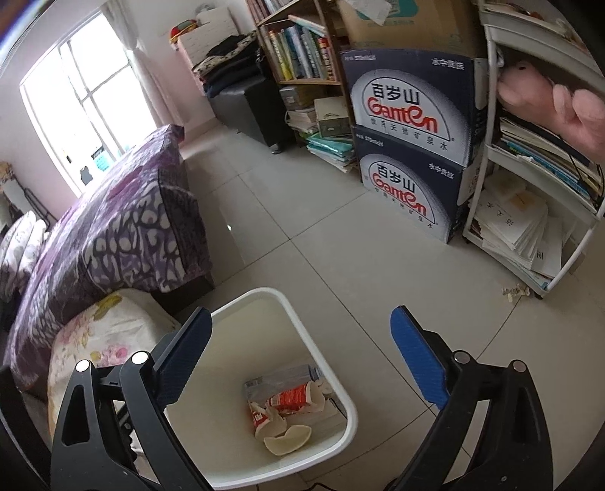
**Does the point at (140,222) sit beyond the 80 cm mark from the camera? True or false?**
false

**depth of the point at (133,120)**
164.8 cm

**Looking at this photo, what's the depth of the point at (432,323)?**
44.2 cm

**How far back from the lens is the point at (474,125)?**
30.4 cm

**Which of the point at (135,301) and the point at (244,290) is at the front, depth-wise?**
the point at (135,301)

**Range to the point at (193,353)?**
8.4 cm

